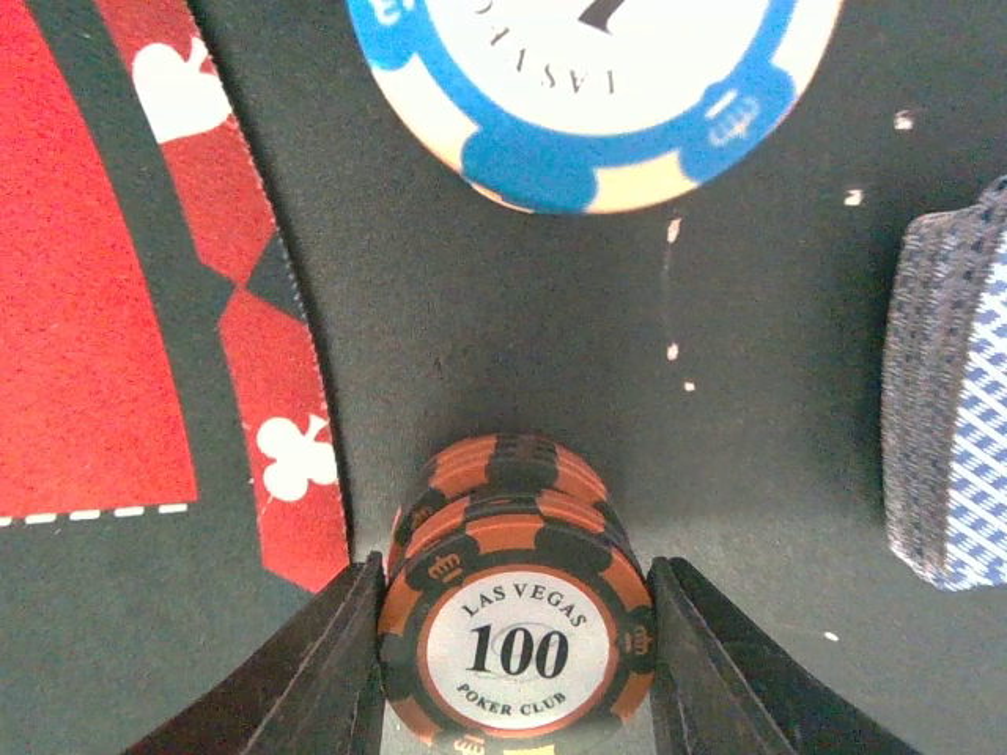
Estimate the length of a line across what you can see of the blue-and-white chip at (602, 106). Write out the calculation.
Actual size ≈ 3.3 cm
Endpoints: (392, 106), (792, 106)
Apparent size = 792 - 392 = 400 px
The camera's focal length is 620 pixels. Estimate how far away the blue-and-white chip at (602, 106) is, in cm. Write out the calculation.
Distance from the camera = focal length · actual size / apparent size = 620 · 3.3 / 400 = 5.1 cm
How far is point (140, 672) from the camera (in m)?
0.11
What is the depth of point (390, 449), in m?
0.11
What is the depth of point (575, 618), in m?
0.08
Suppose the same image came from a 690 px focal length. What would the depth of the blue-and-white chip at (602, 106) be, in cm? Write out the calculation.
Distance from the camera = focal length · actual size / apparent size = 690 · 3.3 / 400 = 5.7 cm
